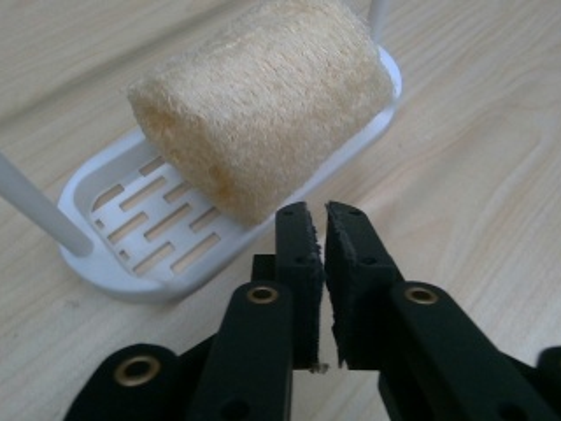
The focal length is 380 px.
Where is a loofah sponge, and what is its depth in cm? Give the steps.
Position in the image: (255, 102)
Opposite edges: (217, 35), (322, 162)
Span in the image = √((322 - 217)² + (162 - 35)²) = 165 px
True span ≈ 5.6 cm
Depth = focal length × true span / span in the image = 380 × 5.6 / 165 = 12.9 cm
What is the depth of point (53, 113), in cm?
18.3
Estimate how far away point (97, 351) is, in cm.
13.5
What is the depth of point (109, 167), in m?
0.156
